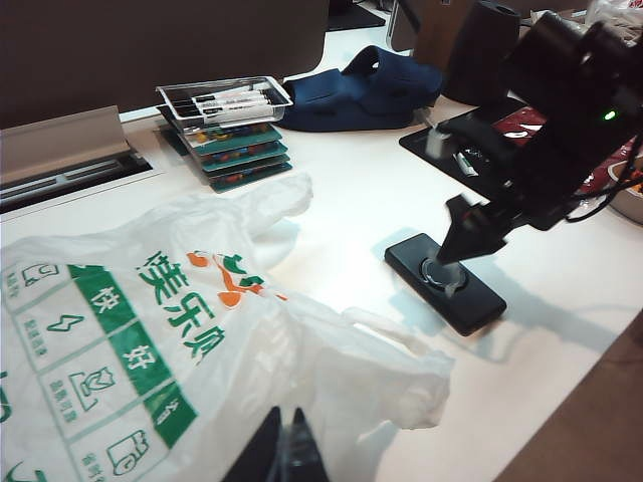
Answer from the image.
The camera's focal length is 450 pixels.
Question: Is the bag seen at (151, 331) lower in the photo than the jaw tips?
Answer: No.

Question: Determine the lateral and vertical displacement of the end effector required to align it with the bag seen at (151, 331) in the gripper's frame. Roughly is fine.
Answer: Left 108 millimetres and down 115 millimetres.

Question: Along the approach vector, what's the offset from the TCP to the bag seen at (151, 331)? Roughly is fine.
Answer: 165 millimetres.

